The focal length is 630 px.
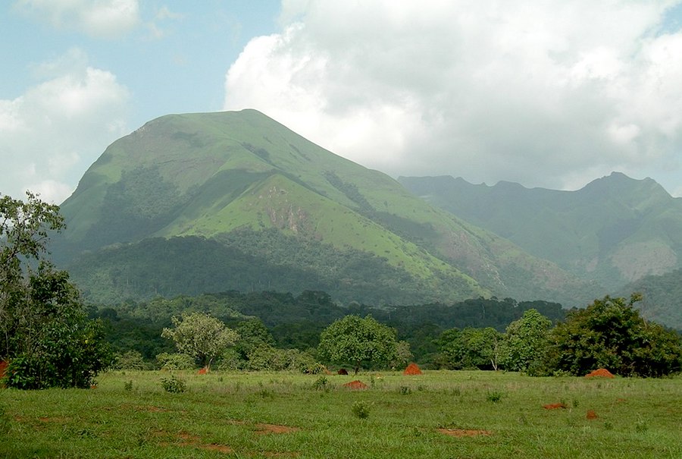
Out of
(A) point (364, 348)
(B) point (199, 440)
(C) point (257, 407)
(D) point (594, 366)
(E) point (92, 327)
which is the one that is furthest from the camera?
(A) point (364, 348)

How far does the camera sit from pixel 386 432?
21.6 metres

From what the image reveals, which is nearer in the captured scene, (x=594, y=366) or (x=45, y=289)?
(x=45, y=289)

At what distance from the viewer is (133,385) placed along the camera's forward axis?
144 feet

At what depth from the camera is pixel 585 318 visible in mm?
61125

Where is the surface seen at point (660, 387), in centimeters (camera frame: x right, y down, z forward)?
(2112, 1042, 4166)

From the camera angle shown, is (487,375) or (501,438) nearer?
(501,438)

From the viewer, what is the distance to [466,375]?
217ft

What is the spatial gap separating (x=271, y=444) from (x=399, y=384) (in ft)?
100

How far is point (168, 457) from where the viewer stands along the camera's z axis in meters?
16.6

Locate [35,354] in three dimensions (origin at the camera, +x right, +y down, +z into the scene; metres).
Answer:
(-15.50, 6.35, 32.00)

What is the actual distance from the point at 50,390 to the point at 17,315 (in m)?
8.90

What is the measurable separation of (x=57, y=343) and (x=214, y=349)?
48174 millimetres

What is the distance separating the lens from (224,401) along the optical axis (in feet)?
102

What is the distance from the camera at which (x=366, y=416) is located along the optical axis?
85.1 ft

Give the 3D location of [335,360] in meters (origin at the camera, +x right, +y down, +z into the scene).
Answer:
(-0.71, 16.46, 79.06)

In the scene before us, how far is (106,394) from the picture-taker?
2950cm

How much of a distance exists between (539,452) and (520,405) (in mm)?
15478

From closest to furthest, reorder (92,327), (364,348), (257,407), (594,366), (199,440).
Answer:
(199,440) < (257,407) < (92,327) < (594,366) < (364,348)

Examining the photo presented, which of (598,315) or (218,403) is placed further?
(598,315)

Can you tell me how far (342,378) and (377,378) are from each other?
11.4 feet

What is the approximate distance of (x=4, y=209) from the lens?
37.3 metres

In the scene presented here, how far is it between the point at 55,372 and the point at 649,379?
44.4 meters
